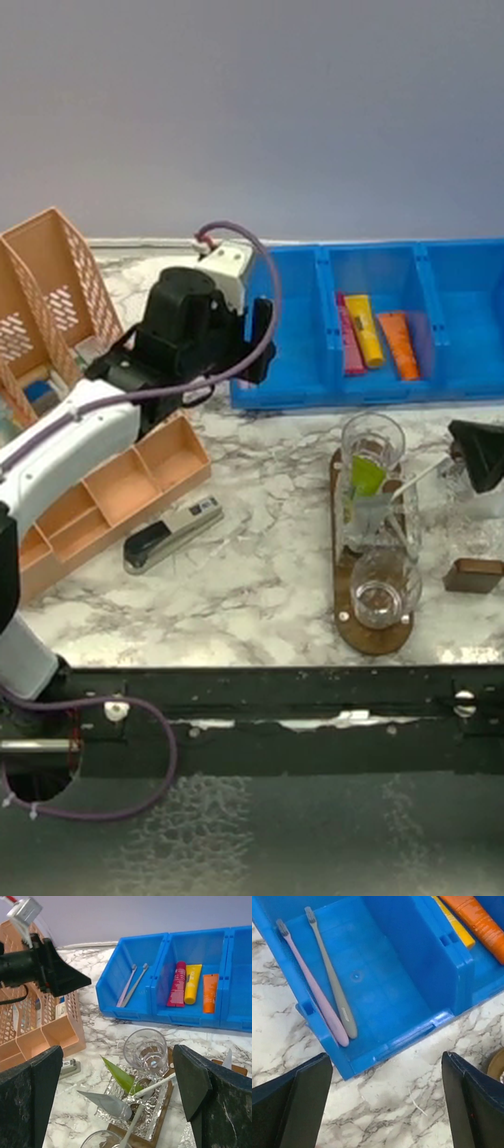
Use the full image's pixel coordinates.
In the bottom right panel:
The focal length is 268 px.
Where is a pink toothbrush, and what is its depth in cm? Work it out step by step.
Pixel: (311, 984)
Edge pixels: (283, 922), (345, 1046)
Span in pixels = √((345 - 283)² + (1046 - 922)²) = 139 px
Real span ≈ 17.9 cm
Depth = focal length · real span / span in pixels = 268 · 17.9 / 139 = 34.5 cm
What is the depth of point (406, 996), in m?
0.352
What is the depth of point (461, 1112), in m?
0.108
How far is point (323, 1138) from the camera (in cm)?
30.3
